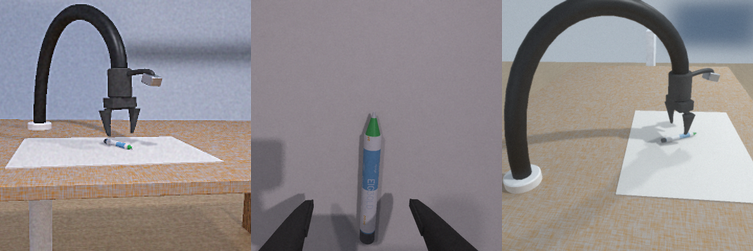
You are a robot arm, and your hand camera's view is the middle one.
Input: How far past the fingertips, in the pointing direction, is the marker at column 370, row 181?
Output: 19 mm
